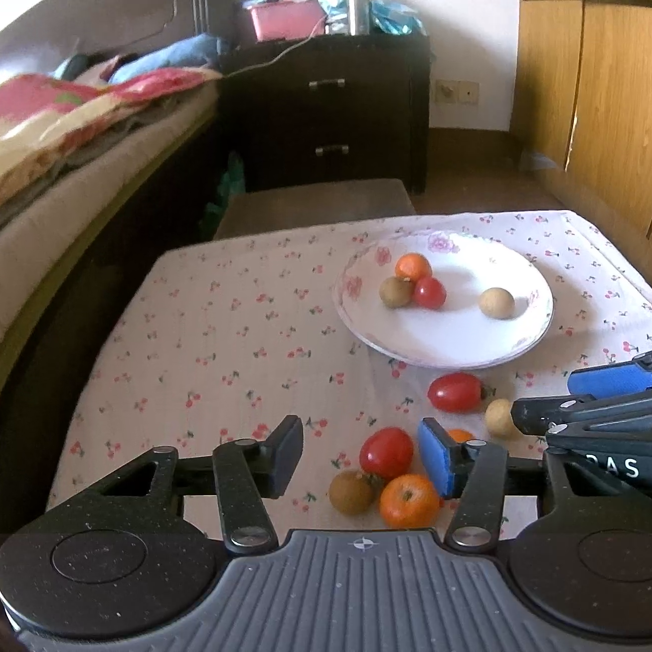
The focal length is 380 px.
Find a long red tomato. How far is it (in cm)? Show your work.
Position in the image: (454, 391)
Endpoints: (426, 393), (483, 393)
Size in pixels = 483 − 426 = 57 px
Real size ≈ 3.9 cm
Distance = focal length × real size ÷ size in pixels = 380 × 3.9 ÷ 57 = 26.0 cm
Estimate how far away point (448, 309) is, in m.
0.325
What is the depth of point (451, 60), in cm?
108.5
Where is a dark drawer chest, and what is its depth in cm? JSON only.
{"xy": [334, 110], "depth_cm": 87.3}
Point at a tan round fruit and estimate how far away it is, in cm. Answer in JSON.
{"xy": [498, 417], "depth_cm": 23.0}
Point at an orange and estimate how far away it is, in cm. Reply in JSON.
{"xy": [410, 501], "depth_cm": 19.2}
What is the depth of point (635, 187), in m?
0.700
